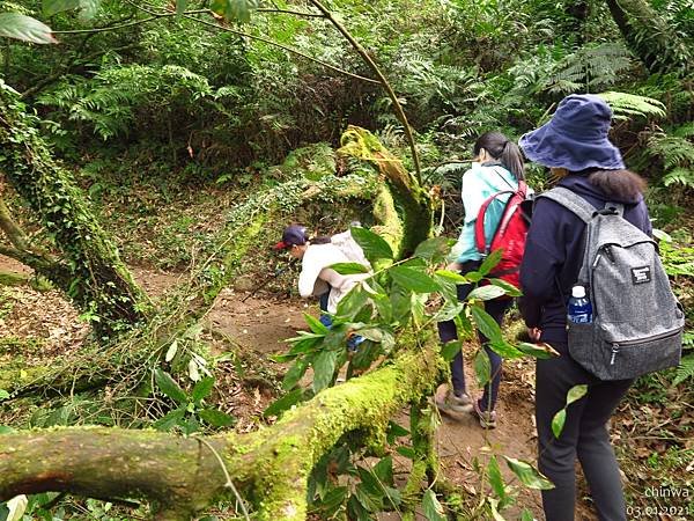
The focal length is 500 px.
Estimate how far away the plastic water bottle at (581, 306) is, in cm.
203.9
